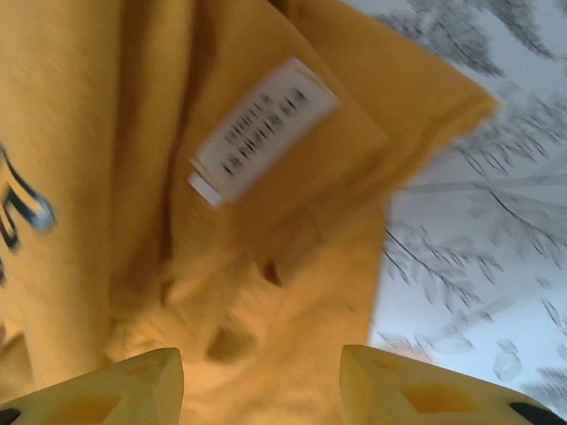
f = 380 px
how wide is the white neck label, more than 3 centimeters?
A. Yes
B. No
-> B
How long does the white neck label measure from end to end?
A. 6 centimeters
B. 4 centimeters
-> B
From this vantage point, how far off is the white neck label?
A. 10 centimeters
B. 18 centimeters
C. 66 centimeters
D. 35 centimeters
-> A
